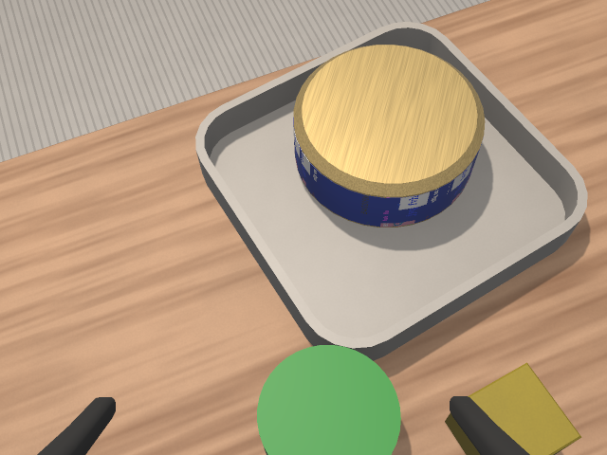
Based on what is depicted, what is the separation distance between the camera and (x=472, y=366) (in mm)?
291

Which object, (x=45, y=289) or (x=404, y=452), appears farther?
(x=45, y=289)

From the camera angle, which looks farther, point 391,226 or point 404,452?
point 391,226

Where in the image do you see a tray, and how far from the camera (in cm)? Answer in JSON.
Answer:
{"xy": [387, 261], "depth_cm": 31.1}

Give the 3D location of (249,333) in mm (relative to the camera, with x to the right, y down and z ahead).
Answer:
(-23, 46, 299)

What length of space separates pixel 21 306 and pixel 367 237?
0.159 metres

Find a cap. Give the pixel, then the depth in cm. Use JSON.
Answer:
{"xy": [328, 405], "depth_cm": 26.0}

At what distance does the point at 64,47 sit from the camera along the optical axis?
1355 mm

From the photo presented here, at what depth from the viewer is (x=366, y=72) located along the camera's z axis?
31.9 centimetres

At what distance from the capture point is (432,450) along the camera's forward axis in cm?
27.5

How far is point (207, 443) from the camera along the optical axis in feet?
0.910

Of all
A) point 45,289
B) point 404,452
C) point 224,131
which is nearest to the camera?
point 404,452

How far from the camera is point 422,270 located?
0.309 meters

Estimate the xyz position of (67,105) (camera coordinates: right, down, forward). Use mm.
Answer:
(-440, -228, 1285)

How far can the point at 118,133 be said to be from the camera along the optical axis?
13.88 inches

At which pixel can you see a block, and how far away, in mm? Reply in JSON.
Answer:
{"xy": [522, 414], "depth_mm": 250}

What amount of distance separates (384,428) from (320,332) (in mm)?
45

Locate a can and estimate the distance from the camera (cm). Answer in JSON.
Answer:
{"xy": [387, 135], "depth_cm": 30.2}

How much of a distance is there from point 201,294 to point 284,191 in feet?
0.206

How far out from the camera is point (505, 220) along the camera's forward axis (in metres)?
0.320
